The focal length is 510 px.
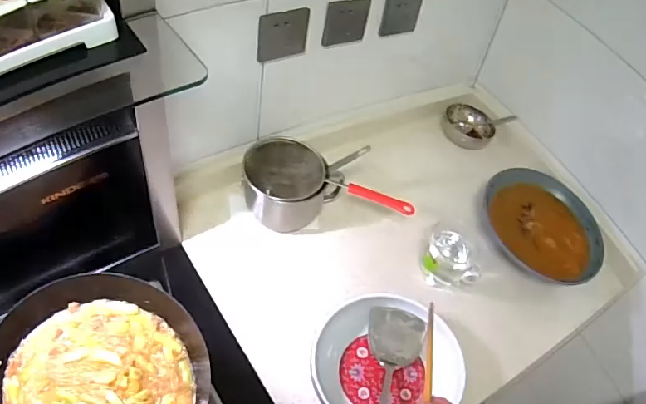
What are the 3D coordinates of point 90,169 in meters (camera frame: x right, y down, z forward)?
(-0.369, -0.065, 0.765)

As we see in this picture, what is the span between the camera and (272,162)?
33.34 inches

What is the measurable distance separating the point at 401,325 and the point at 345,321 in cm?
9.7

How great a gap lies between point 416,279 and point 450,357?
0.597 feet

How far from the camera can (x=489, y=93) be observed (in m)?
1.215

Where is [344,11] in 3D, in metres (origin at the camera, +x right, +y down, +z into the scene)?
(0.042, -0.330, 0.838)

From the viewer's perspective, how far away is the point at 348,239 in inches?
36.75

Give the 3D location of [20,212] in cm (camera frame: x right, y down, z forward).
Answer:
(-47.9, -0.3, 71.8)

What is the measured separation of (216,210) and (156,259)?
0.139 metres

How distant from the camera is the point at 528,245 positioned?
3.056 ft

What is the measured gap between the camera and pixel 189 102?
32.73 inches

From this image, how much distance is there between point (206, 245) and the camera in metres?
0.874

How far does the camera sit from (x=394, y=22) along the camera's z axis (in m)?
0.903

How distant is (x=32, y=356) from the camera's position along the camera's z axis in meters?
0.606

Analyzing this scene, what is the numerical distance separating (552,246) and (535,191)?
5.39 inches

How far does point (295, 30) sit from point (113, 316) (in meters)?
0.527

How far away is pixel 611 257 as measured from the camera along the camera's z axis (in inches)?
36.69
